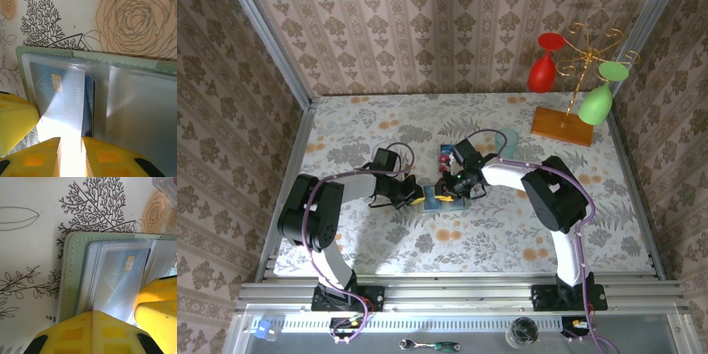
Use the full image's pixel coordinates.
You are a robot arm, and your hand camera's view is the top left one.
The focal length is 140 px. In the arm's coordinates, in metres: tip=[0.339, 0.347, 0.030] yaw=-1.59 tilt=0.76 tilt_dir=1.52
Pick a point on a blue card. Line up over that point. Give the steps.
Blue card: at (61, 99)
Spot straight below the gripper: (79, 136)
Gap right in the picture ≈ -0.014 m
Gap up in the picture ≈ 0.025 m
Picture right, in the arm's axes = (cos(yaw), sin(yaw)) = (cos(-1.59), sin(-1.59)) = (-0.019, -1.000)
Picture up, in the arm's axes = (-sin(yaw), cos(yaw)) = (1.000, -0.019)
Move = gap right * picture right + gap up * picture up = -0.014 * (-0.019, -1.000) + 0.025 * (1.000, -0.019) = (0.025, 0.014) m
New position = tip + move = (0.339, 0.347) + (0.025, 0.014) = (0.364, 0.361) m
Distance to move = sqrt(0.025^2 + 0.014^2) = 0.029 m
Lined up before the move (within 0.02 m)? 0.029 >= 0.02, so no
